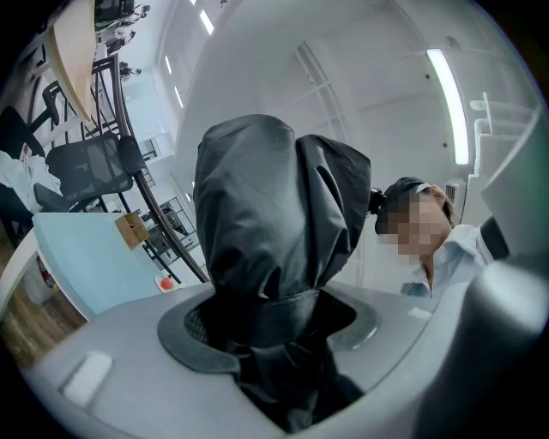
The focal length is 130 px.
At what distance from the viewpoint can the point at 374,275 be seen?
8.456ft

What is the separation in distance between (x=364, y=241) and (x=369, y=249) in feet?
0.80

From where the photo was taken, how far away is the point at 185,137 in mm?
2849

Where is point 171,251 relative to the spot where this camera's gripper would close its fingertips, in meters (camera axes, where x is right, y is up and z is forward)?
(-6.170, -2.051, 6.476)

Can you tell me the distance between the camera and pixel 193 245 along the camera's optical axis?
6668 mm

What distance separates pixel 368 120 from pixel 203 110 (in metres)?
3.08

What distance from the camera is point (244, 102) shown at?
2301 mm

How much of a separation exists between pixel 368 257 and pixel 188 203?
25.476 feet

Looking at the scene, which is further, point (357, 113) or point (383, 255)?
point (383, 255)

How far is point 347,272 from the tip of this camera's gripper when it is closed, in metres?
3.91

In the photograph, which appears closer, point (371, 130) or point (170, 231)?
point (170, 231)

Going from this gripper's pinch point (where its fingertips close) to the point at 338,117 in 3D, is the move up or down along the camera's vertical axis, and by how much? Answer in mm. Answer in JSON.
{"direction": "up", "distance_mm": 1558}

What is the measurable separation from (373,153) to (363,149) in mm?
165

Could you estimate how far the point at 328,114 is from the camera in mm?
1612

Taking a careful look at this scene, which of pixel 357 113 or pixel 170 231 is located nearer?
pixel 170 231

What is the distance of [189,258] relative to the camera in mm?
1041

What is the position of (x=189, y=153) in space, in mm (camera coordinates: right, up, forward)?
(-2927, 2237, 3840)

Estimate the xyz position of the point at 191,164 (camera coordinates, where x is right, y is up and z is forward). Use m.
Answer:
(-3.243, 2.142, 4.515)

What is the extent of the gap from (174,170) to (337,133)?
6.43m

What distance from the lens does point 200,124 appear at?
2578mm

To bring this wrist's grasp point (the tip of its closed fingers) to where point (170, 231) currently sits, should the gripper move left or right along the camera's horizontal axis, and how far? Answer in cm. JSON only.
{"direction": "left", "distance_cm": 88.4}

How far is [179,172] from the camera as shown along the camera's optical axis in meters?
5.06

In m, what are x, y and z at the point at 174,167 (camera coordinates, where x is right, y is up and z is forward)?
(-4.310, 2.195, 4.716)

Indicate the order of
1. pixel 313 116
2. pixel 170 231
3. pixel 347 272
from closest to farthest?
pixel 170 231 → pixel 313 116 → pixel 347 272

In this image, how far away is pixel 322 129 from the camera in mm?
1842

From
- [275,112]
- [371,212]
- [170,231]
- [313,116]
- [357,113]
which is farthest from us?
[275,112]

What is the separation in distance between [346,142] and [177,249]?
2.55 metres
